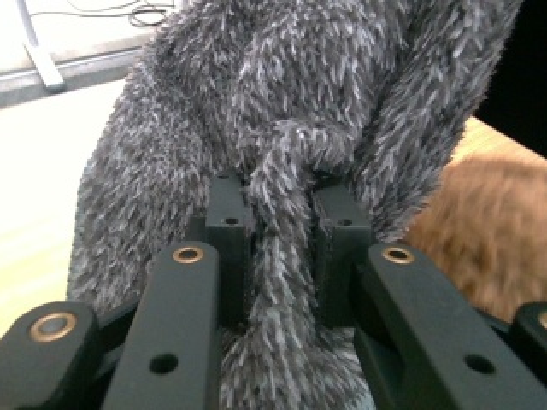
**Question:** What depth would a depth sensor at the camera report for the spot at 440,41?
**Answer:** Roughly 3.8 inches.

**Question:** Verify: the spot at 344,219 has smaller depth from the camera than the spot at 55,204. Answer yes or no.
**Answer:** Yes.

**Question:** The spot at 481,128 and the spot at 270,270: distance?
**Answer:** Roughly 19.1 inches.

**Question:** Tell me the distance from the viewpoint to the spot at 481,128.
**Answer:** Roughly 18.9 inches.

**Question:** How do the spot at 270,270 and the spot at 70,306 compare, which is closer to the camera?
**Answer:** The spot at 70,306.

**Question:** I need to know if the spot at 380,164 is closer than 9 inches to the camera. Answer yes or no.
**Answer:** Yes.

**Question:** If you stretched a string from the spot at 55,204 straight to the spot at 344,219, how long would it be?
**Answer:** Roughly 11.7 inches.

